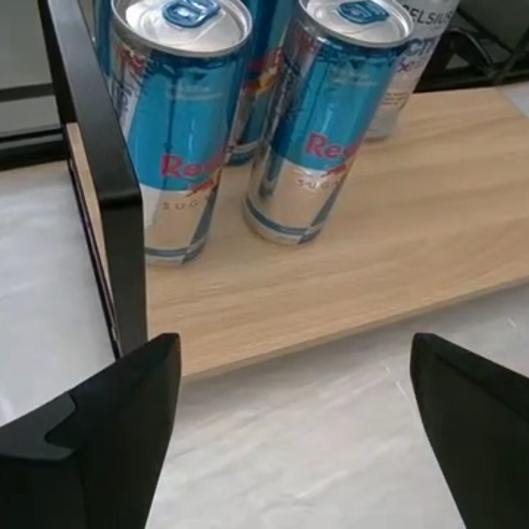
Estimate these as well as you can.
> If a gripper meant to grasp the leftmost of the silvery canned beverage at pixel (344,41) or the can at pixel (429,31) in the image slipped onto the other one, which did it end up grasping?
The can.
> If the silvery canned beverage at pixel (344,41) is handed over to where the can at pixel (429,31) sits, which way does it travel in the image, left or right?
Right.
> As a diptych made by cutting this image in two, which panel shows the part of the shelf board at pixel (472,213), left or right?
Right.
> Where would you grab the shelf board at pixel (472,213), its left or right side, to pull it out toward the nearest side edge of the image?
Right.
